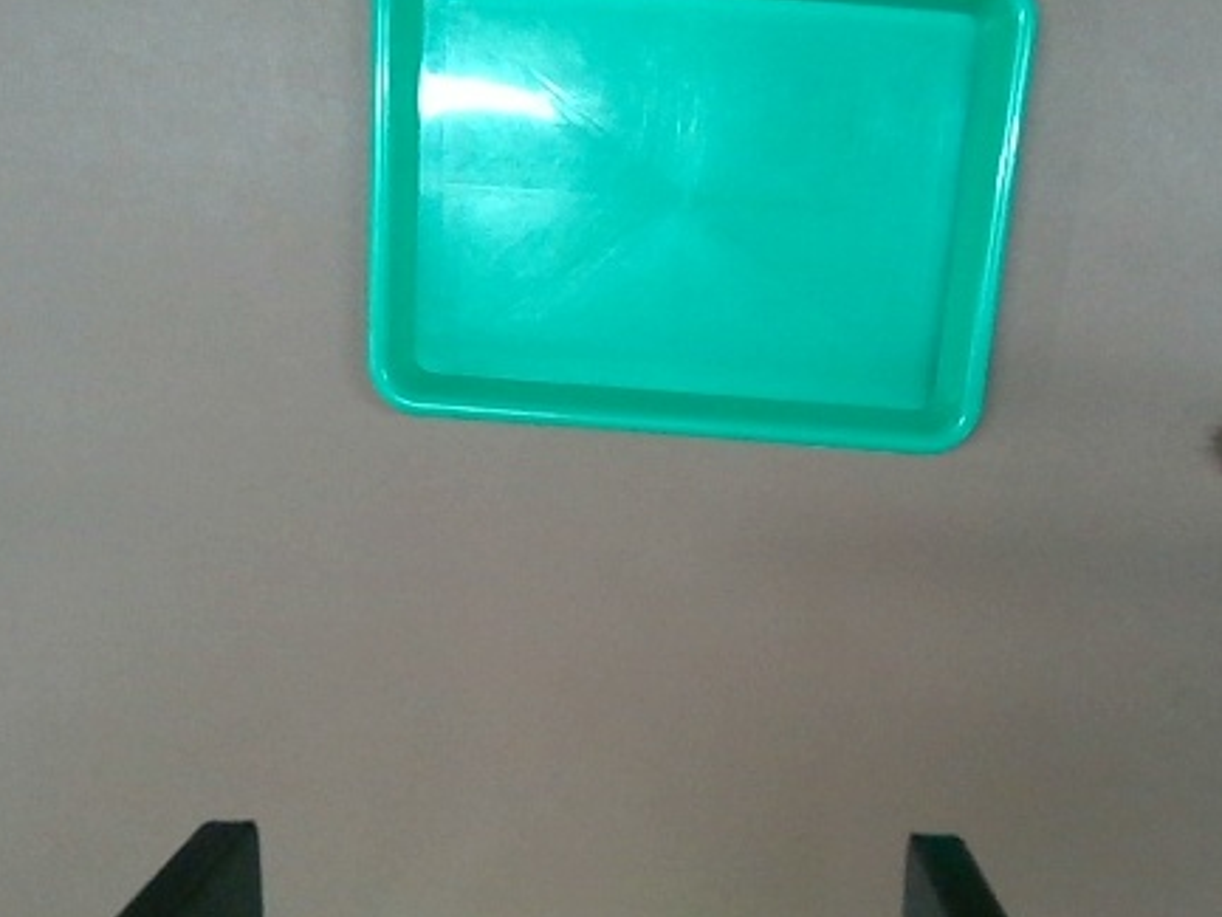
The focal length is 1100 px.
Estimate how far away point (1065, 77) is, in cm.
58.0
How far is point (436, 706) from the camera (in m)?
0.678
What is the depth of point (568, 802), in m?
0.693
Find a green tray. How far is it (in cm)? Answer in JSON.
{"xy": [701, 190], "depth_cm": 59.8}
